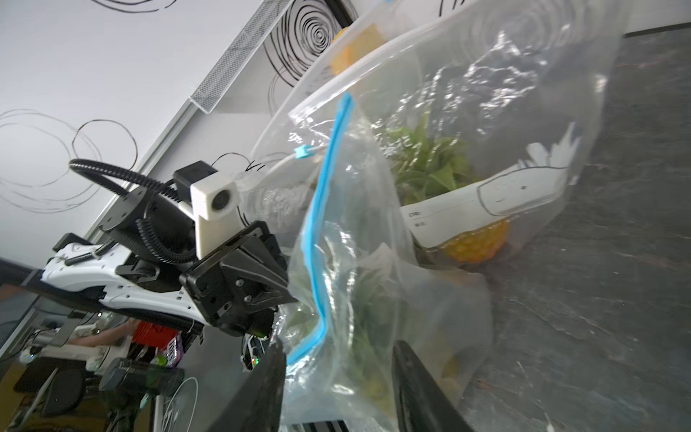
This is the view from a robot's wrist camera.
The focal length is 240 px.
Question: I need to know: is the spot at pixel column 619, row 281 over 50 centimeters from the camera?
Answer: No.

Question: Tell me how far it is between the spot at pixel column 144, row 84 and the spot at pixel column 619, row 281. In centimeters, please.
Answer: 90.2

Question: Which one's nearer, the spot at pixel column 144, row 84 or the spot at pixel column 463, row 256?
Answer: spot at pixel column 463, row 256

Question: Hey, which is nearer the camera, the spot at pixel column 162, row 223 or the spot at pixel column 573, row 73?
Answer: spot at pixel column 573, row 73

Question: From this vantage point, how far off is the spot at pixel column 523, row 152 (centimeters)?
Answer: 19.9

